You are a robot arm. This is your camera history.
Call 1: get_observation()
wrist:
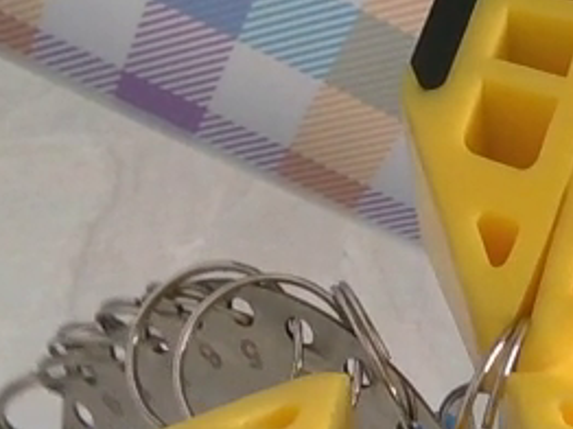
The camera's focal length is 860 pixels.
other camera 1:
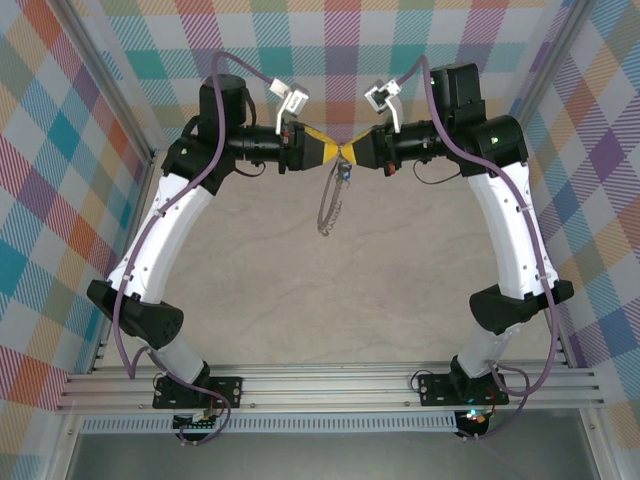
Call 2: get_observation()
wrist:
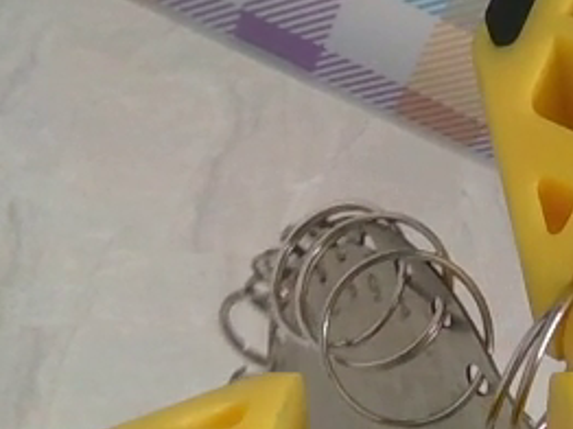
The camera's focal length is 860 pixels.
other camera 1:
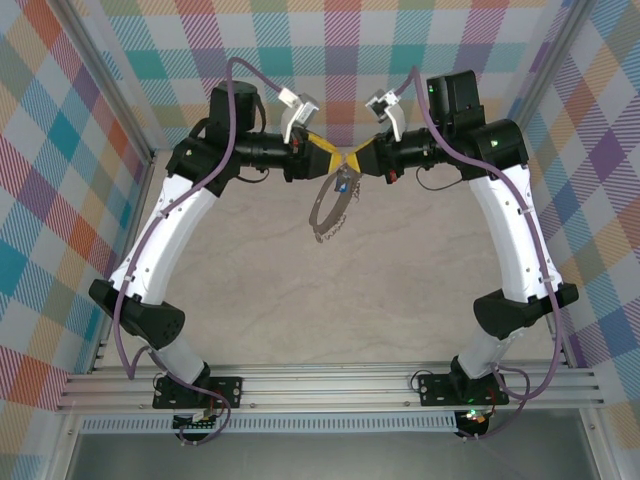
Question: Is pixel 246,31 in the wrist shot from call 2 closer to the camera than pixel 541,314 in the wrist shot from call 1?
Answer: no

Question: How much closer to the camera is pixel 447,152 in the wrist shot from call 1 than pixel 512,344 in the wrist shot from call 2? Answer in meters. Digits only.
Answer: 0.544

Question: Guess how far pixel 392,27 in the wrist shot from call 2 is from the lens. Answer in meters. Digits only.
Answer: 0.784

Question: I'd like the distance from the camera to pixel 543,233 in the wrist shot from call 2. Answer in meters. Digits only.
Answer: 0.099

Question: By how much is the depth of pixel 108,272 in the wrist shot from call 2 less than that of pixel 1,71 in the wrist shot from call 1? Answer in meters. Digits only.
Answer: 0.163

